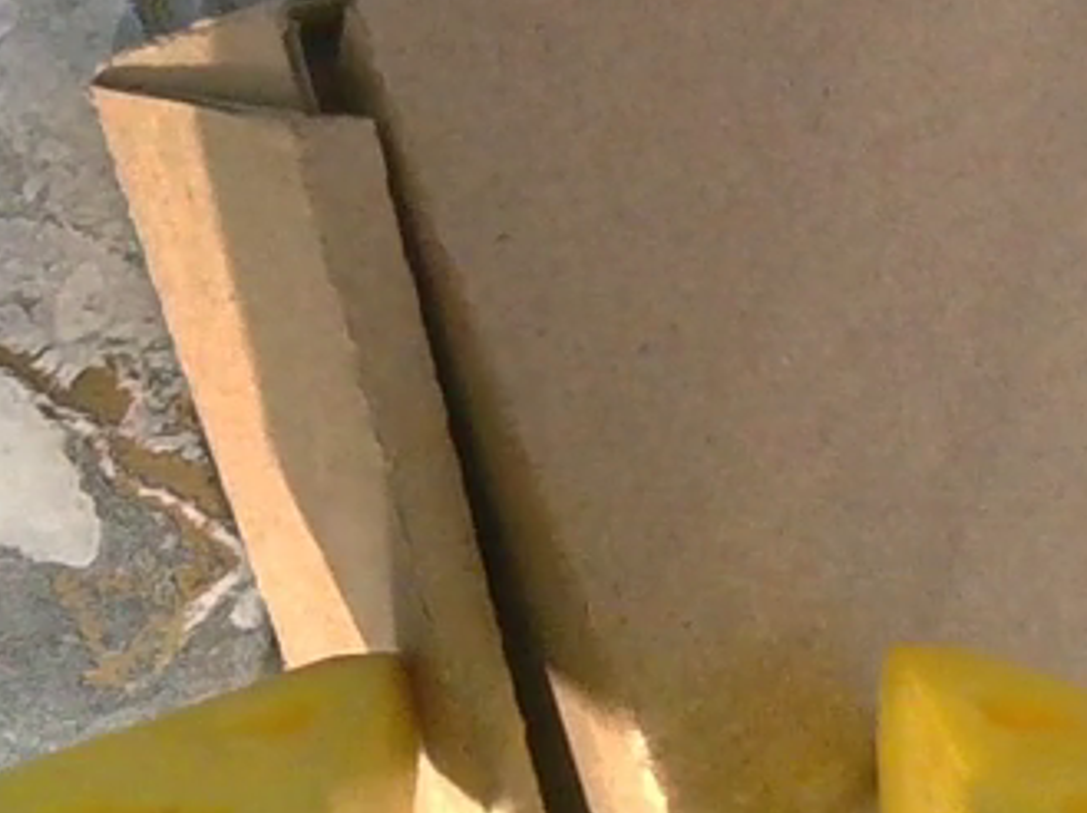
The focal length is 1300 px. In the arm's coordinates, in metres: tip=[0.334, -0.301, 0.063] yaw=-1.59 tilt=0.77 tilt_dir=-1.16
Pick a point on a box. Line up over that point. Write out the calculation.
Box: pixel (1062, 223)
Spot straight below the gripper: (639, 721)
Offset right in the image ≈ 0.046 m
Offset up in the image ≈ 0.032 m
Image right, in the arm's axes = (cos(yaw), sin(yaw)) = (cos(-1.59), sin(-1.59)) = (-0.019, -1.000)
Image up, in the arm's axes = (-sin(yaw), cos(yaw)) = (1.000, -0.019)
Move = offset right * image right + offset up * image up = 0.046 * (-0.019, -1.000) + 0.032 * (1.000, -0.019) = (0.031, -0.047) m
Goal = tip + move = (0.334, -0.301) + (0.031, -0.047) = (0.365, -0.348) m
Length of the move = sqrt(0.031^2 + (-0.047)^2) = 0.056 m
Lined up before the move (within 0.02 m)? 0.056 >= 0.02, so no
